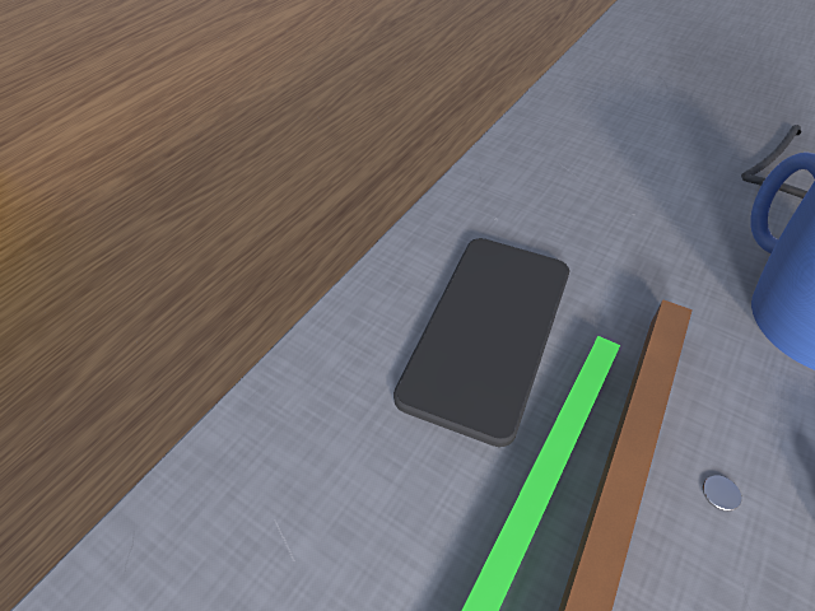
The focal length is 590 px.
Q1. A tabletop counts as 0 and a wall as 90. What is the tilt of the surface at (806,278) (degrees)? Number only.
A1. 87

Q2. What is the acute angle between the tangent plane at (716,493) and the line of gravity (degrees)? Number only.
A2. 90

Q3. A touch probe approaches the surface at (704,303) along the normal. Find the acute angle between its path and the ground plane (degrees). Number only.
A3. 90

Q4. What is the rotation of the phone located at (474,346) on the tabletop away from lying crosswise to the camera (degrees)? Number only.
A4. 67

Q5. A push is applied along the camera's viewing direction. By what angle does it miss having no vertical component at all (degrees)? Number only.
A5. 50

